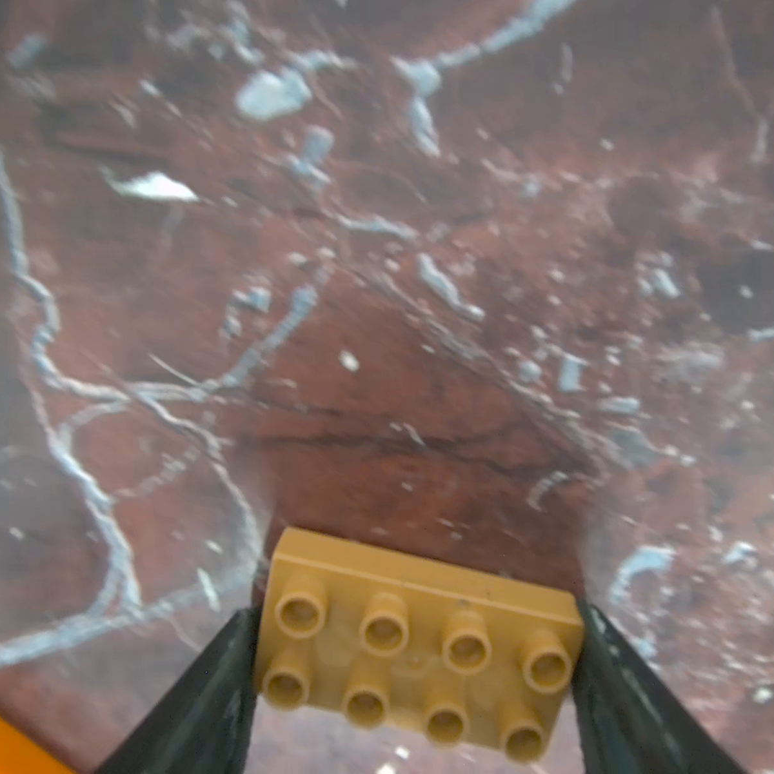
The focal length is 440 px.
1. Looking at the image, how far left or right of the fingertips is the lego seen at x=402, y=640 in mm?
left 2 mm
